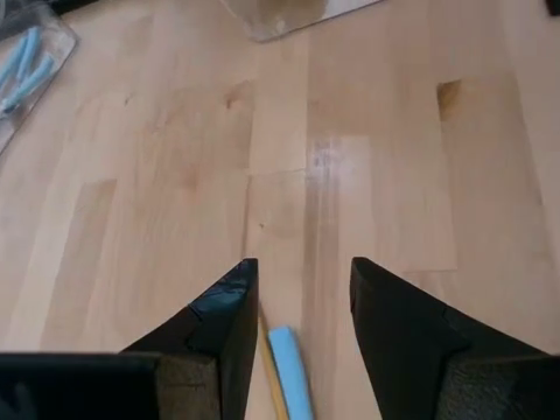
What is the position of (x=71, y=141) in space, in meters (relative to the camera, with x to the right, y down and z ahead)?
(-0.228, -0.075, 0.403)

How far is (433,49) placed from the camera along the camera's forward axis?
278 mm

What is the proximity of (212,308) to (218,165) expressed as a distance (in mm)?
247

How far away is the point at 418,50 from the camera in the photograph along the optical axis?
28.3 cm

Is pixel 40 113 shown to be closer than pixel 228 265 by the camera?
No

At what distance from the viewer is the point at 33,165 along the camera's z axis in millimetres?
415

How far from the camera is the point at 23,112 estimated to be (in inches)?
18.27

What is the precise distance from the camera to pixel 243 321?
7.8cm

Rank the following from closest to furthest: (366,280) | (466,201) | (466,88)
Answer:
(366,280) < (466,201) < (466,88)

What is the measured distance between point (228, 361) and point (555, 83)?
0.268 meters

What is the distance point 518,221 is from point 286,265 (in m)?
0.138

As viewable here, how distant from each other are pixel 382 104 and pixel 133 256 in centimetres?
22.8

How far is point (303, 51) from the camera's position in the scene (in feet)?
1.066

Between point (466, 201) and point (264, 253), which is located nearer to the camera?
point (466, 201)

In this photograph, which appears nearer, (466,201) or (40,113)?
(466,201)

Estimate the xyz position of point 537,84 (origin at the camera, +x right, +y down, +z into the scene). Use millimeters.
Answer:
(160, -78, 241)

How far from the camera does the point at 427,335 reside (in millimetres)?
64

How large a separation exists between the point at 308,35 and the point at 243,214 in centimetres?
17.0

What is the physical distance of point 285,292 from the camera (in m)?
0.247

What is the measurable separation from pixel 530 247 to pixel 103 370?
0.229m

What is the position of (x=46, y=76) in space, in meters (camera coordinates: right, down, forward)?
(-0.301, -0.172, 0.471)

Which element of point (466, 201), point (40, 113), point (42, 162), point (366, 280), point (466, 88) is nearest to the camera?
point (366, 280)

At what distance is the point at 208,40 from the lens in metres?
0.381
